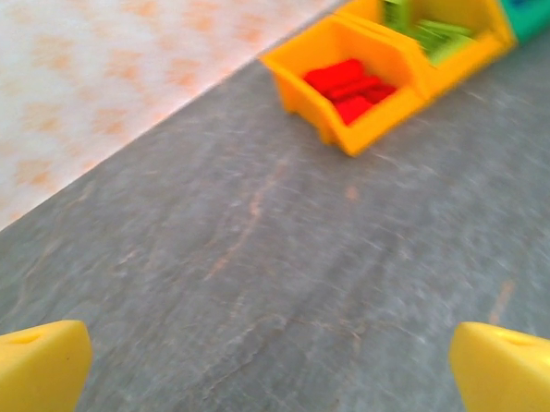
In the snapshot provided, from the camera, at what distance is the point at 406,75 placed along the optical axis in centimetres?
41.9

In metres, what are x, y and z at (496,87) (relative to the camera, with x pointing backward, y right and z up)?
(-0.435, 0.263, 0.141)

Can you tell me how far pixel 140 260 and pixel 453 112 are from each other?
0.413 meters

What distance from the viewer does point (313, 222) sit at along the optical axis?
398mm

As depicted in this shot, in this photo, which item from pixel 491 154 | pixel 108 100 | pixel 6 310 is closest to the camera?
pixel 491 154

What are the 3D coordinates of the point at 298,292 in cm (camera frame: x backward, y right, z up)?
(-35.6, 2.2, -8.4)

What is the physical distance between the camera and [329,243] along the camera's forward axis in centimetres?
37.7

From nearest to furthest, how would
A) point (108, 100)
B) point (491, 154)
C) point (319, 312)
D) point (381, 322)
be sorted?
point (381, 322) < point (319, 312) < point (491, 154) < point (108, 100)

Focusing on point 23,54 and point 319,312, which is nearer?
point 319,312

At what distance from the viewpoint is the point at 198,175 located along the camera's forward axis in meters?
0.494

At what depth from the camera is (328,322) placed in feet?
1.084

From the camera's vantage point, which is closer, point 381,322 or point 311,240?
point 381,322

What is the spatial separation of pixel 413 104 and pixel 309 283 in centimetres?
23.1

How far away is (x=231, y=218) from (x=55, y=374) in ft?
1.166

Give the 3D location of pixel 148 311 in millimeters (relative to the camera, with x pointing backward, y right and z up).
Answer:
(-392, -138, -116)

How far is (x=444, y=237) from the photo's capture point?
1.135 ft

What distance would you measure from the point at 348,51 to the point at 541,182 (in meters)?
0.280

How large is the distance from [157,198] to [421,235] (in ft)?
1.096

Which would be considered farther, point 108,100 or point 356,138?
point 108,100

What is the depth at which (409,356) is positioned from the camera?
29.7cm

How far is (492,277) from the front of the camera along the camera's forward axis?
0.314 meters

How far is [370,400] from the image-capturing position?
28.6cm

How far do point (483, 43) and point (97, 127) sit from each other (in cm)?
55.1
